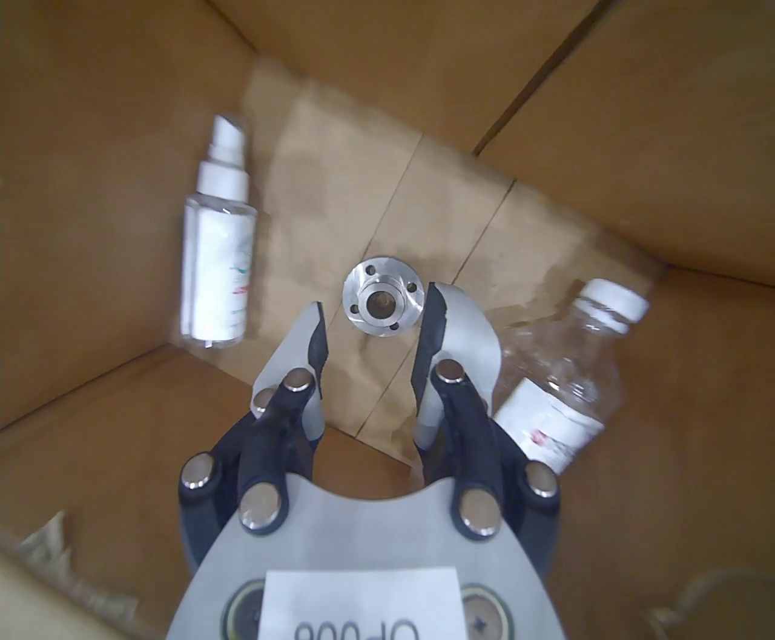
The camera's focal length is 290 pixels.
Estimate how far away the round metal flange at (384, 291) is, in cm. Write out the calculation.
Real span ≈ 5.4 cm
Opposite edges: (365, 332), (400, 261)
Apparent span = √((400 − 365)² + (332 − 261)²) = 79 px
Distance from the camera = focal length × real span ÷ apparent span = 290 × 5.4 ÷ 79 = 19.8 cm
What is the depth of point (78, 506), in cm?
11.9
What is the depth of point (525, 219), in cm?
18.0
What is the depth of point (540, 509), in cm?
6.2
